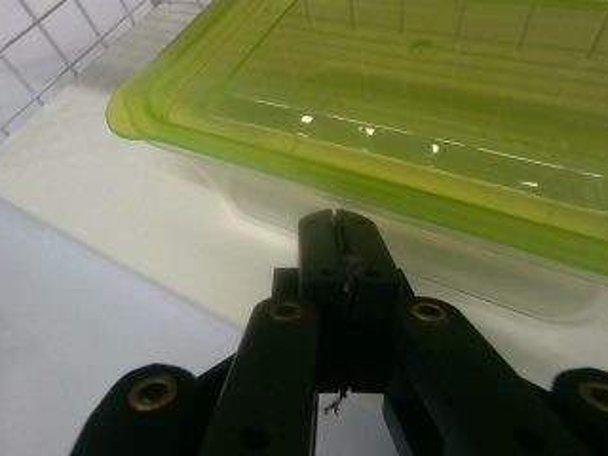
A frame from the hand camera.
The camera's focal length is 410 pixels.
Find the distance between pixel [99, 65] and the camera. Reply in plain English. 9.0 inches from the camera.
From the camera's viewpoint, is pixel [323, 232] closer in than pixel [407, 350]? no
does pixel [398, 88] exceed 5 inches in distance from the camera yes
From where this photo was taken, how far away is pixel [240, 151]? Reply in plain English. Estimated at 3.5 inches.
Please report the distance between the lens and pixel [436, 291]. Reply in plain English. About 4.3 inches.
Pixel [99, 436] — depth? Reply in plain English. 2.1 inches from the camera.
